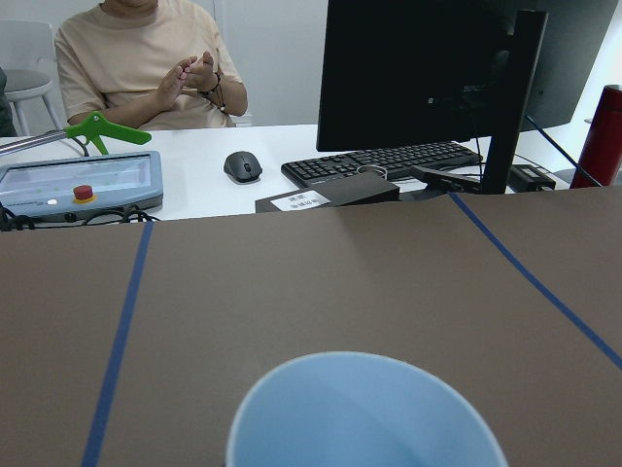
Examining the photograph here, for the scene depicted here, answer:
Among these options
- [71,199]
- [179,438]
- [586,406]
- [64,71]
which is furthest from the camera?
[64,71]

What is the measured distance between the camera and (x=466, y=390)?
0.344 m

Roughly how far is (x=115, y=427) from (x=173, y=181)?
655 millimetres

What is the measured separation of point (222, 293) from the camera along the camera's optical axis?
43.8 centimetres

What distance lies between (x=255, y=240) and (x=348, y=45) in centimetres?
29.7

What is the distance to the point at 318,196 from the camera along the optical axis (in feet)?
2.277

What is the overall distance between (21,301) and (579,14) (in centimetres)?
87.0

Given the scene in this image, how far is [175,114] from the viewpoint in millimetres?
1289

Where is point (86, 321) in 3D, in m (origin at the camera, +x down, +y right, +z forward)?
(0.080, -0.201, 0.399)

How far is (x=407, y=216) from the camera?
0.588 metres

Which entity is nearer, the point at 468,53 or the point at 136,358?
the point at 136,358

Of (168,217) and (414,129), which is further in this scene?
(168,217)

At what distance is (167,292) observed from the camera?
1.435ft

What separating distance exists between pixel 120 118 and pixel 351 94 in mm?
832

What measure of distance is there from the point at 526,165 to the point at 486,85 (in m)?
0.292

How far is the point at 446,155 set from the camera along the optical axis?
1.001 meters

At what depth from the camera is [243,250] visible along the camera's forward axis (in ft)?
1.661

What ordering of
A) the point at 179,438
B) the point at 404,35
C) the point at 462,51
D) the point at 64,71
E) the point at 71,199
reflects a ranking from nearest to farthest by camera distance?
the point at 179,438 → the point at 404,35 → the point at 462,51 → the point at 71,199 → the point at 64,71

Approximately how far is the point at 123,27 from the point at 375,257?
1.111 m

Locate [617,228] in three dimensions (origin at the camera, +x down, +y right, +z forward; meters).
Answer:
(-0.005, 0.397, 0.578)

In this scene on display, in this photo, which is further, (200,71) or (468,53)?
(200,71)

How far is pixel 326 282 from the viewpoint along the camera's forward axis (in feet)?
1.506

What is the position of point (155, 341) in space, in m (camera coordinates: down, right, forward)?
(0.093, -0.132, 0.380)
